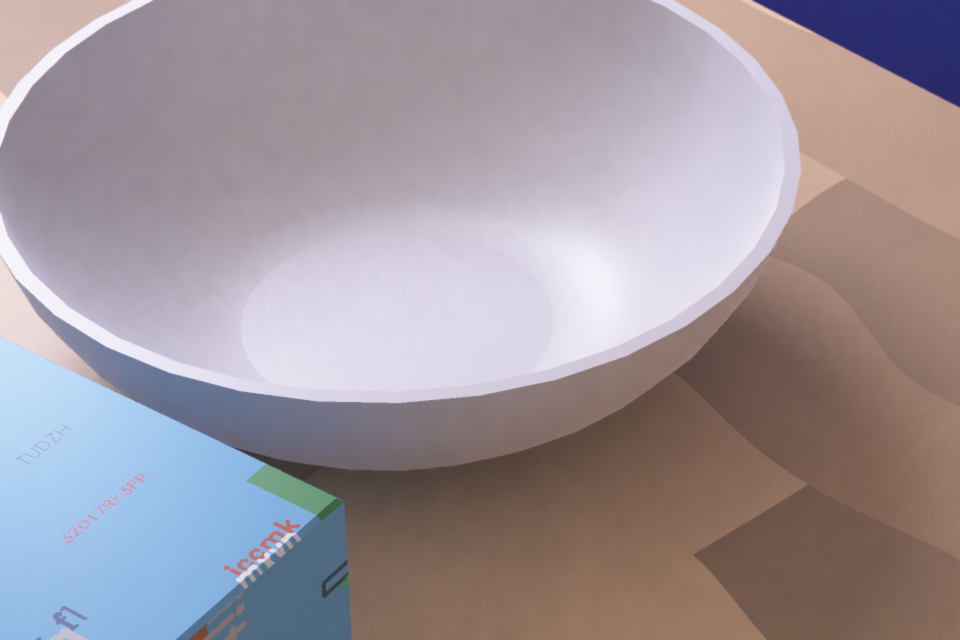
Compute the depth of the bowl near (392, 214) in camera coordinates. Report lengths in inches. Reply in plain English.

It's roughly 21.5 inches from the lens.

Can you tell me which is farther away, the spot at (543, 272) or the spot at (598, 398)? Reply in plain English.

The spot at (543, 272) is deeper.

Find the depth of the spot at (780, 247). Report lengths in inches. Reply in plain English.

The camera is 21.3 inches from the spot at (780, 247).

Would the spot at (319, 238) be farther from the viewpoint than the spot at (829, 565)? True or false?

True.

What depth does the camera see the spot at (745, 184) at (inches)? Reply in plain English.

19.9 inches, roughly.

